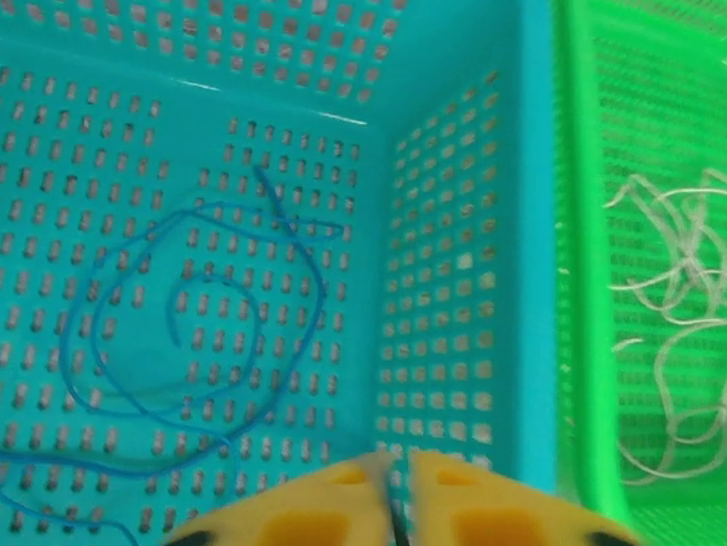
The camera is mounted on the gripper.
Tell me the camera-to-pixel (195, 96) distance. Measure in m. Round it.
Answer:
0.26 m
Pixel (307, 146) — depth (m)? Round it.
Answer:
0.27 m
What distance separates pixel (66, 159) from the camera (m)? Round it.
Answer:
0.24 m
